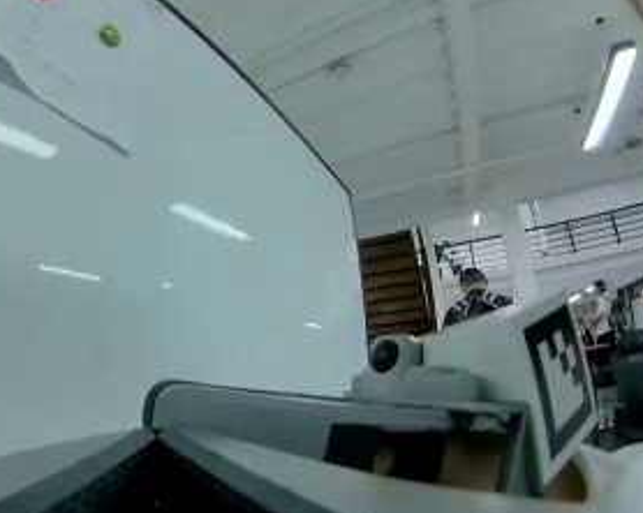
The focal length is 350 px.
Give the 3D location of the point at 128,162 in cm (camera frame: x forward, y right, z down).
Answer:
(22.6, -13.6, -7.3)

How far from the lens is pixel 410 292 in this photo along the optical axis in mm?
3380

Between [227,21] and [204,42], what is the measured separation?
1011mm

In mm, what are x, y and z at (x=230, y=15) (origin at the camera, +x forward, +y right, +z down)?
(1130, -255, -888)

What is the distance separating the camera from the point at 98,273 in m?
0.186

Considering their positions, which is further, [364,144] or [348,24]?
[364,144]

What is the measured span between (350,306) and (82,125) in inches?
22.03

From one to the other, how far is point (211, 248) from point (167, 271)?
0.211ft

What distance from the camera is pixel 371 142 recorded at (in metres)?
1.971

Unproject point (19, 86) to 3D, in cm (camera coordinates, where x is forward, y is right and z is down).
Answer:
(14.6, -17.0, -11.2)

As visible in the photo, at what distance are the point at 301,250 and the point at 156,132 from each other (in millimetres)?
280

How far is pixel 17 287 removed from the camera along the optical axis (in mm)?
132

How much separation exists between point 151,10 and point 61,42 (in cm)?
14.7

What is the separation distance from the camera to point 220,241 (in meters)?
0.324

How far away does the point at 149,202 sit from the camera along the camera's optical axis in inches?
9.51

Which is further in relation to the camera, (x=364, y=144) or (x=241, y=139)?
(x=364, y=144)

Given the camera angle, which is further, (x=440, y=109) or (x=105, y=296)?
(x=440, y=109)

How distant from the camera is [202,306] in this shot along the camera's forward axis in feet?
0.926

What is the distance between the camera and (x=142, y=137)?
0.245 meters

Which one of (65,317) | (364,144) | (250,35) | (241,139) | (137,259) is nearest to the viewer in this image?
(65,317)

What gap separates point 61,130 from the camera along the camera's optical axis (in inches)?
6.81

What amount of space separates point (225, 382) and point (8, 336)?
201 millimetres

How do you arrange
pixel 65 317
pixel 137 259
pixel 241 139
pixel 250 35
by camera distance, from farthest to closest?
1. pixel 250 35
2. pixel 241 139
3. pixel 137 259
4. pixel 65 317
